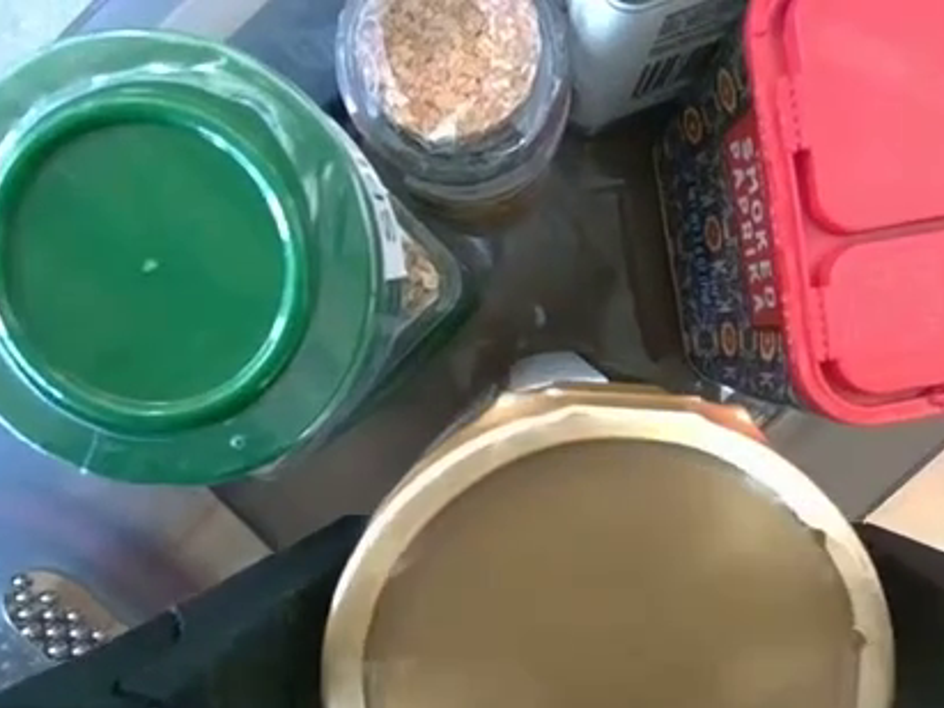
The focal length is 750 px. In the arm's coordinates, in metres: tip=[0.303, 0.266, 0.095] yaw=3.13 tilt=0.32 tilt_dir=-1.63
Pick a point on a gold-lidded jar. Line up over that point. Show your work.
Gold-lidded jar: pixel (609, 630)
Where the gripper would land: (610, 550)
Error right in the picture ≈ -0.003 m
Error up in the picture ≈ -0.002 m
Picture right, in the arm's axes = (cos(yaw), sin(yaw)) = (cos(3.13), sin(3.13)) = (-1.000, 0.012)
Picture up, in the arm's axes = (-sin(yaw), cos(yaw)) = (-0.012, -1.000)
Move = error right × picture right + error up × picture up = -0.003 × (-1.000, 0.012) + (-0.002) × (-0.012, -1.000) = (0.003, 0.002) m
Goal = tip + move = (0.303, 0.266) + (0.003, 0.002) = (0.306, 0.268) m
Length of the move = √(0.003² + 0.002²) = 0.004 m
Lined up already (within 0.02 m)? 0.004 < 0.02, so yes
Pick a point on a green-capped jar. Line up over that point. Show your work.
Green-capped jar: pixel (191, 286)
Where the gripper would land: (610, 550)
Error right in the picture ≈ -0.044 m
Error up in the picture ≈ 0.033 m
Picture right, in the arm's axes = (cos(yaw), sin(yaw)) = (cos(3.13), sin(3.13)) = (-1.000, 0.012)
Picture up, in the arm's axes = (-sin(yaw), cos(yaw)) = (-0.012, -1.000)
Move = error right × picture right + error up × picture up = -0.044 × (-1.000, 0.012) + 0.033 × (-0.012, -1.000) = (0.044, -0.034) m
Goal = tip + move = (0.303, 0.266) + (0.044, -0.034) = (0.347, 0.232) m
Length of the move = √(0.044² + (-0.034)²) = 0.056 m
Lined up already (within 0.02 m)? 0.056 ≥ 0.02, so no
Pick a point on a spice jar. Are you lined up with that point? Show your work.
Spice jar: pixel (451, 65)
Where the gripper would land: (610, 550)
Error right in the picture ≈ -0.023 m
Error up in the picture ≈ 0.073 m
Picture right, in the arm's axes = (cos(yaw), sin(yaw)) = (cos(3.13), sin(3.13)) = (-1.000, 0.012)
Picture up, in the arm's axes = (-sin(yaw), cos(yaw)) = (-0.012, -1.000)
Move = error right × picture right + error up × picture up = -0.023 × (-1.000, 0.012) + 0.073 × (-0.012, -1.000) = (0.022, -0.073) m
Goal = tip + move = (0.303, 0.266) + (0.022, -0.073) = (0.325, 0.193) m
Length of the move = √(0.022² + (-0.073)²) = 0.076 m
Lined up (within 0.02 m)? 0.076 ≥ 0.02, so no
